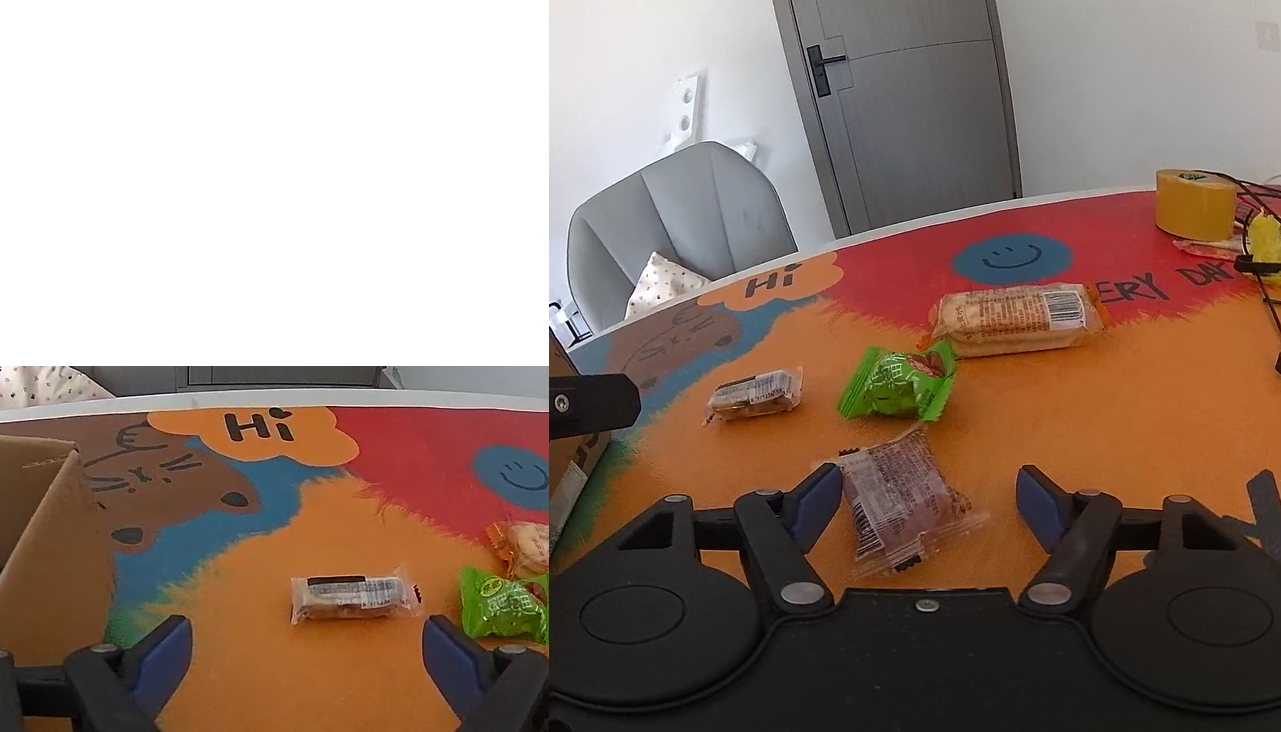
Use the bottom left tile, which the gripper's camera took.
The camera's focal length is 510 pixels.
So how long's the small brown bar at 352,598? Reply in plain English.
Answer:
End to end, the small brown bar at 352,598 spans about 66 millimeters.
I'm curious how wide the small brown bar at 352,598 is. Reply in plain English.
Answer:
The small brown bar at 352,598 has a width of 22 millimeters.
